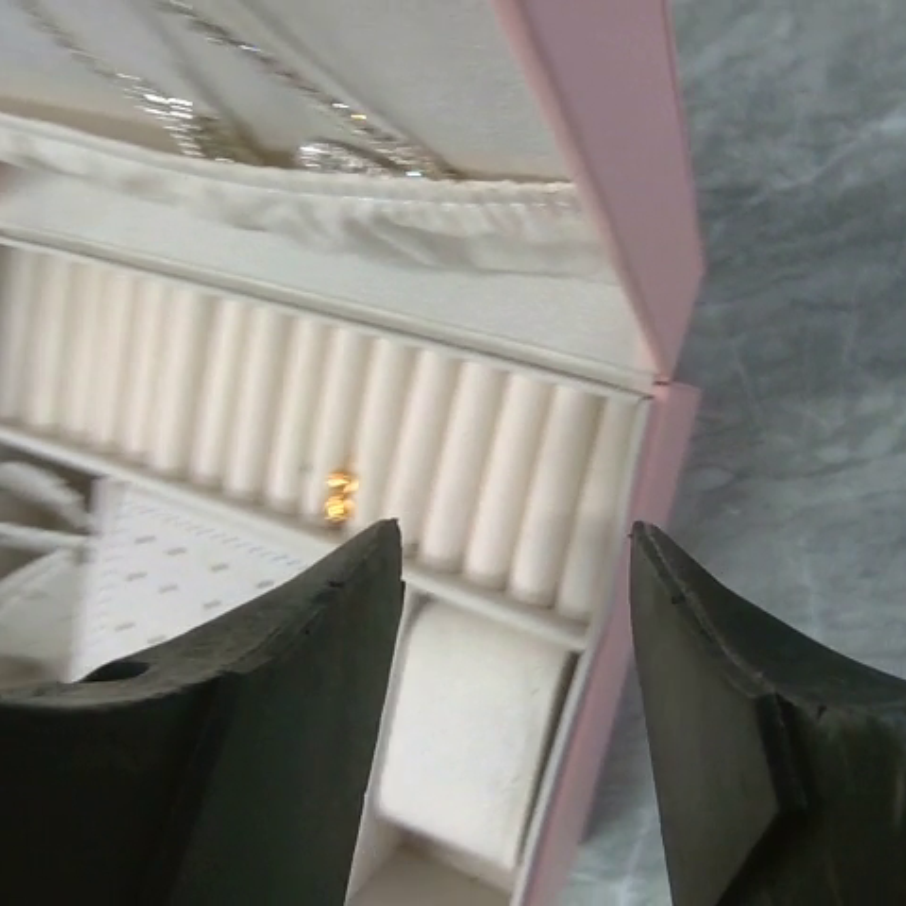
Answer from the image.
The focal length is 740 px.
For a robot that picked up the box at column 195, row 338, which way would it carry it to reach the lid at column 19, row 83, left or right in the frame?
left
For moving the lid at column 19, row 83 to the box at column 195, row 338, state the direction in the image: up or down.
down
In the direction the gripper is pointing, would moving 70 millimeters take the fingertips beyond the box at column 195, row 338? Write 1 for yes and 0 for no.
0
